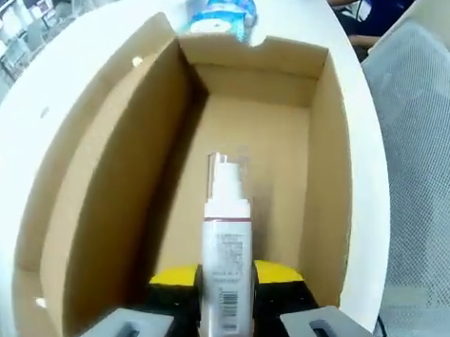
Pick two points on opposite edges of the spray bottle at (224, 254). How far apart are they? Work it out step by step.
True size ≈ 2.8 cm
Edges: (201, 254), (252, 255)
Size in the image = √((252 - 201)² + (255 - 254)²) = 51 px
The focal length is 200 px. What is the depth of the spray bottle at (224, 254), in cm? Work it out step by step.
Depth = focal length × true size / size in the image = 200 × 2.8 / 51 = 11.0 cm
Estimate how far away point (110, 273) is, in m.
0.125
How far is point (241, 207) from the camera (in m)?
0.112
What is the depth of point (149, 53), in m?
0.195
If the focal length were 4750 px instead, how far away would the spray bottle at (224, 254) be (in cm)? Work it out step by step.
Depth = focal length × true size / size in the image = 4750 × 2.8 / 51 = 260.8 cm
